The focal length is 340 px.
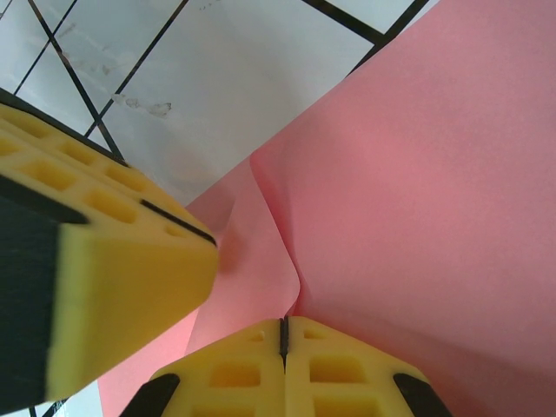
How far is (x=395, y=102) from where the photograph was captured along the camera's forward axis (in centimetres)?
9.7

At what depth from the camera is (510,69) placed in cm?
8.4

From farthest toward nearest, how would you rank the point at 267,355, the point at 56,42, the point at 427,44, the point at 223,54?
the point at 56,42, the point at 223,54, the point at 427,44, the point at 267,355

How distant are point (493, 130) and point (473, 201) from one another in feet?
0.060

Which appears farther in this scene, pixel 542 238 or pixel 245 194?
pixel 245 194

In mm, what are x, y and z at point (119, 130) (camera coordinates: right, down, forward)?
(-74, -38, 161)

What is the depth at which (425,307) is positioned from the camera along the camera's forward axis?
0.270 ft

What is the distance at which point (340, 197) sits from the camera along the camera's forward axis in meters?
0.099

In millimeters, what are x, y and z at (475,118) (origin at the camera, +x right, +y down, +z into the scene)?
(50, -24, 86)

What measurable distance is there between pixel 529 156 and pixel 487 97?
0.018 meters

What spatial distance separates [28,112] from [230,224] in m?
0.063

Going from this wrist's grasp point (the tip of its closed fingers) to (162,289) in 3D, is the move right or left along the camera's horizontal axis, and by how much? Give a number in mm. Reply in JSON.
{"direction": "left", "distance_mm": 26}

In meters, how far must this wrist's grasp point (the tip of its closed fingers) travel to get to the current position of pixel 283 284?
0.016

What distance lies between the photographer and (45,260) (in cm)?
5.3

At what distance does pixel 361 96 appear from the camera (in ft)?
0.337

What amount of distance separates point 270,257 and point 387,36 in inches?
2.99

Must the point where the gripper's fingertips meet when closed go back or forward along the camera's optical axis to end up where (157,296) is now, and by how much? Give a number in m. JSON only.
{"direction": "back", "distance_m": 0.022}

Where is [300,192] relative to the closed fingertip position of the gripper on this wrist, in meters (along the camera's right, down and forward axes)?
(0.005, -0.040, 0.013)

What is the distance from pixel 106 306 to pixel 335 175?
0.225ft

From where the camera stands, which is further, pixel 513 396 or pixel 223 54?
pixel 223 54

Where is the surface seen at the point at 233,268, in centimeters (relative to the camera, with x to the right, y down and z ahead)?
(-1.5, 1.9, 11.2)

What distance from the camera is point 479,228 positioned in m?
0.080

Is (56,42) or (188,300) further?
(56,42)

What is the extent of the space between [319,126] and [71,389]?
9.0 centimetres

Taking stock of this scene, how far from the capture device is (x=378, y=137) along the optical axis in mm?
98

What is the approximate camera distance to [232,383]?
73mm

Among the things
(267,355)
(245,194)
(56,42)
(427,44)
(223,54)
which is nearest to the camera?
(267,355)
